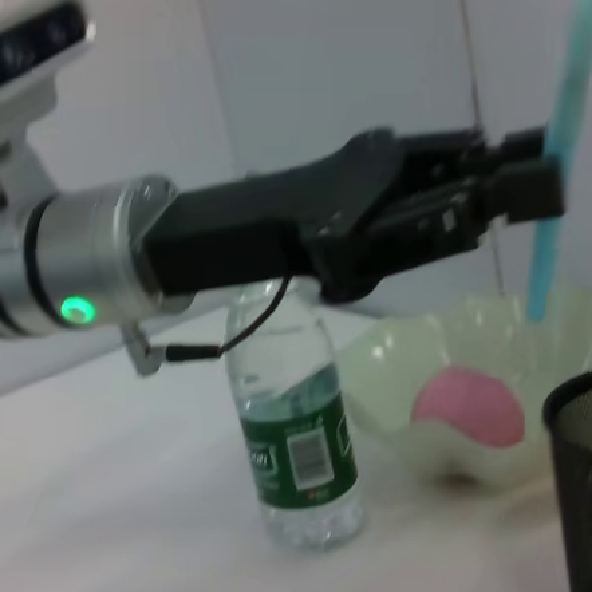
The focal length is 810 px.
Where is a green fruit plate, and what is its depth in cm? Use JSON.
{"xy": [407, 352], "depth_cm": 59.7}
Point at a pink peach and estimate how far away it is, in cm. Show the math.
Location: (470, 409)
Edges: (424, 387), (524, 423)
Size in the image = √((524 - 424)² + (423 - 387)²) = 106 px
Actual size ≈ 6.0 cm
Distance = focal length × actual size / size in the image = 810 × 6.0 / 106 = 45.8 cm
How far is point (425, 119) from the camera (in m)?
0.65
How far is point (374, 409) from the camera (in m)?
0.55
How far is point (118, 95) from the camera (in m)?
0.87
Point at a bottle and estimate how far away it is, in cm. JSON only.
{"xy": [296, 433], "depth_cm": 43.6}
